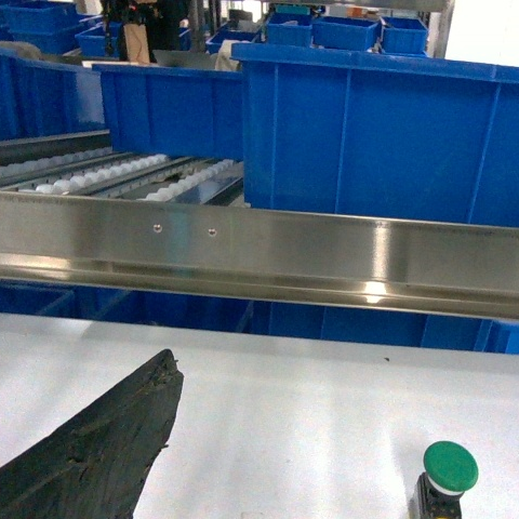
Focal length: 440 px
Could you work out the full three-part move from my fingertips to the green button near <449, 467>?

right by 7.9 cm, down by 20.0 cm, forward by 11.1 cm

